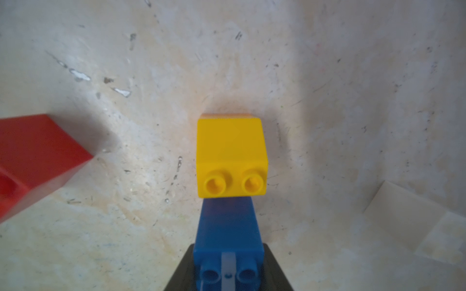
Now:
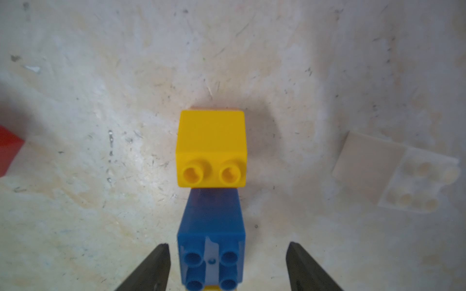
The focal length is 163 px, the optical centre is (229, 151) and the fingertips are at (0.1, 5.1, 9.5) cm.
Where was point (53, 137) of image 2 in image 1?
[123, 156]
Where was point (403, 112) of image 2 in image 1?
[428, 170]
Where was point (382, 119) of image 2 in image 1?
[411, 174]
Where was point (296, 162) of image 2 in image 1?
[336, 200]
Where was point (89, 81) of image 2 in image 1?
[173, 111]
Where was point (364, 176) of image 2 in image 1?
[401, 225]
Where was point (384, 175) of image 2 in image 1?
[423, 230]
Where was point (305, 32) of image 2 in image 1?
[369, 98]
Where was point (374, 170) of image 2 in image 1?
[412, 223]
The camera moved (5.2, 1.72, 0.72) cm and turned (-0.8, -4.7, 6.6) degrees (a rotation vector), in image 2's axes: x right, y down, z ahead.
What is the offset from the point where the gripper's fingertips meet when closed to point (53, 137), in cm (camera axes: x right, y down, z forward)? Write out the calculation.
Same point in image 1: (123, 156)
Lens distortion: small
Corrected for the turn = (123, 156) rotated by (0.8, 4.7, -6.6) degrees = (142, 164)
Parallax in x = 142 − 53 = 89 px
Pixels from centre = 142 − 229 = -87 px
Depth = (focal length × move right − pixels from centre × move ahead) ÷ parallax = (163 × 5.2 − (-87) × 0.72) ÷ 89 = (847.6 − (-62.64)) ÷ 89 = 910.24 ÷ 89 = 10.2 cm
Right of the camera = (x − centre x) × depth ÷ focal length = (53 − 229) × 10.2 ÷ 163 = -11.0 cm
Down from the camera = (y − centre y) × depth ÷ focal length = (137 − 151) × 10.2 ÷ 163 = -0.9 cm
Offset = (right, down, depth) − fingertips = (-11.0, -0.9, 10.2) − (0.1, 5.1, 9.5) = (-11.1, -6.0, 0.7) cm
If I closed now, would that point be between the fingertips? no
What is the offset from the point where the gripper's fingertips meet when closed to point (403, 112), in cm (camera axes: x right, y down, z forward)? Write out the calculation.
Same point in image 1: (428, 170)
Lens distortion: small
Corrected for the turn = (428, 170) rotated by (0.8, 4.7, -6.6) degrees = (466, 143)
Parallax in x = 466 − 403 = 63 px
Pixels from centre = 466 − 229 = 237 px
Depth = (focal length × move right − pixels from centre × move ahead) ÷ parallax = (163 × 5.2 − 237 × 0.72) ÷ 63 = (847.6 − 170.64) ÷ 63 = 676.96 ÷ 63 = 10.7 cm
Right of the camera ≈ 11.4 cm
Down from the camera ≈ -2.4 cm
Offset = (right, down, depth) − fingertips = (11.4, -2.4, 10.7) − (0.1, 5.1, 9.5) = (11.3, -7.5, 1.2) cm
If I closed now, would that point be between the fingertips? no
